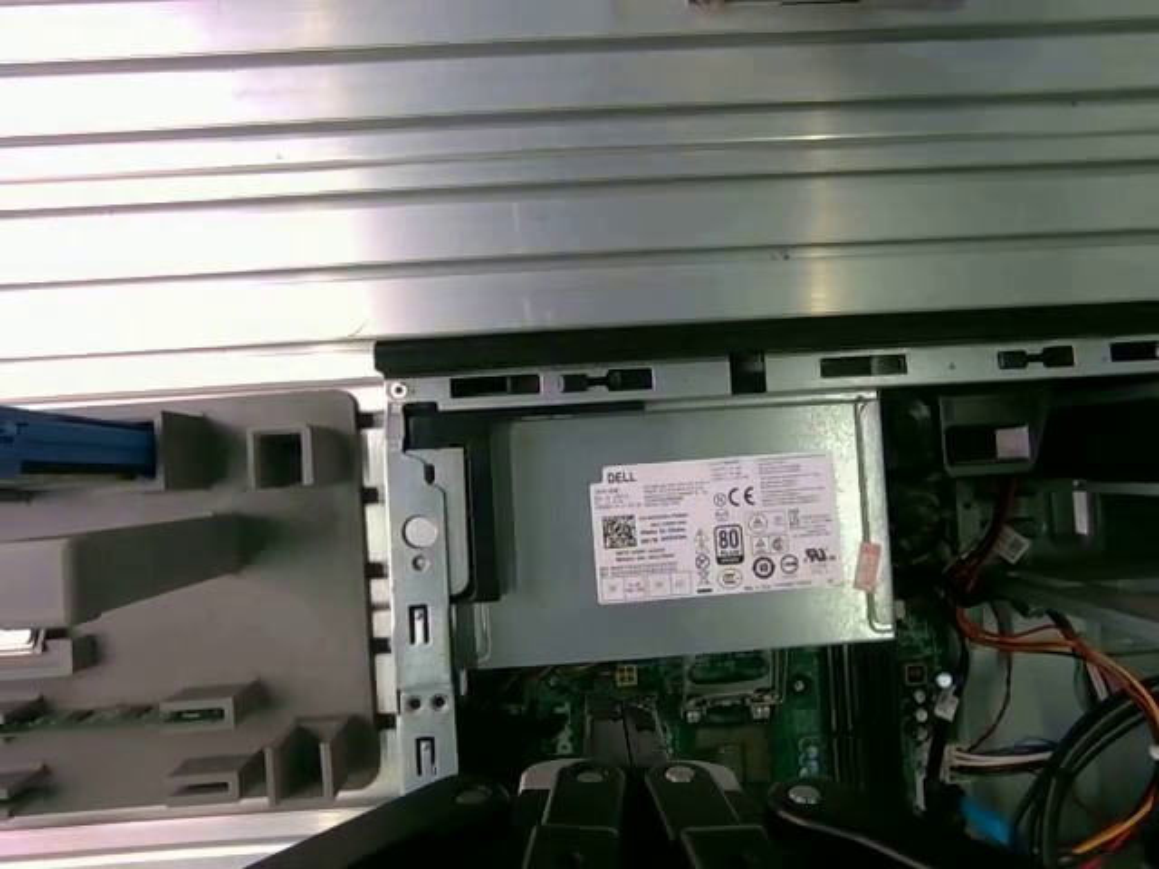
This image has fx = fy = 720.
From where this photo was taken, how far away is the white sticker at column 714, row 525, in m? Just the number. 0.223
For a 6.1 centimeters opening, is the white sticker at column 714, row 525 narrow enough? Yes.
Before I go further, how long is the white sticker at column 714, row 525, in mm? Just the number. 76
